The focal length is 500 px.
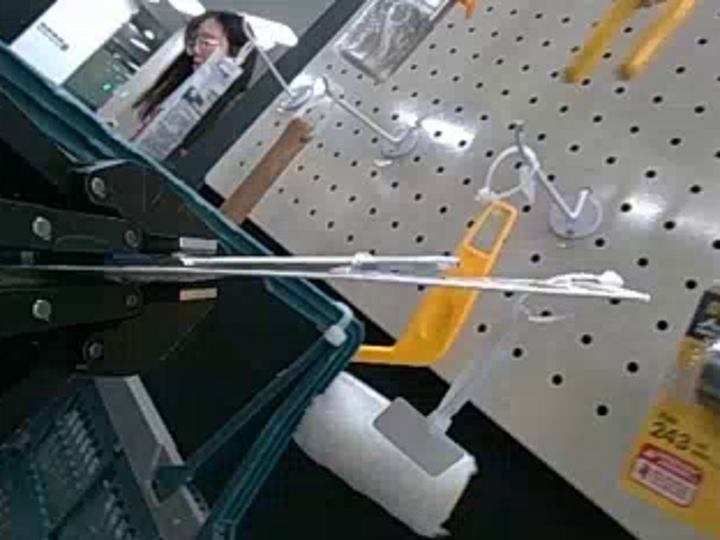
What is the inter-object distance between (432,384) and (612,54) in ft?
0.948

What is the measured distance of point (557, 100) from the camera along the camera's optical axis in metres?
0.375

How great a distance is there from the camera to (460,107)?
0.429m

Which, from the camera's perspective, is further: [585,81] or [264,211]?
[264,211]

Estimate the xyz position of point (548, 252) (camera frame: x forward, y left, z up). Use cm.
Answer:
(31.9, -12.4, 1.1)

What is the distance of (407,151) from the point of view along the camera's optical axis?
0.433m

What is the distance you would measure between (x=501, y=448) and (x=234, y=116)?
0.517 meters

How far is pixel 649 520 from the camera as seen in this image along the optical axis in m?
0.224

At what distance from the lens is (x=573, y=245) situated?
312 millimetres

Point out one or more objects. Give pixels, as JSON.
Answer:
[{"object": "basket", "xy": [317, 365]}]

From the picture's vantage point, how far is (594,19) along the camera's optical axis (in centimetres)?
39.6

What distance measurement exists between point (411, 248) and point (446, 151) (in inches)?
3.69

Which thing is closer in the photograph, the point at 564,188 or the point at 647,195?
the point at 647,195

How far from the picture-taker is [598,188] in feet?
1.053

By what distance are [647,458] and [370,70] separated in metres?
0.303

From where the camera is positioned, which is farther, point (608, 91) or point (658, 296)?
point (608, 91)

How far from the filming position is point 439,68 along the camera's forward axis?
18.43 inches

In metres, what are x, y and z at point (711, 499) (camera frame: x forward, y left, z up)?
(0.161, -0.122, -0.080)
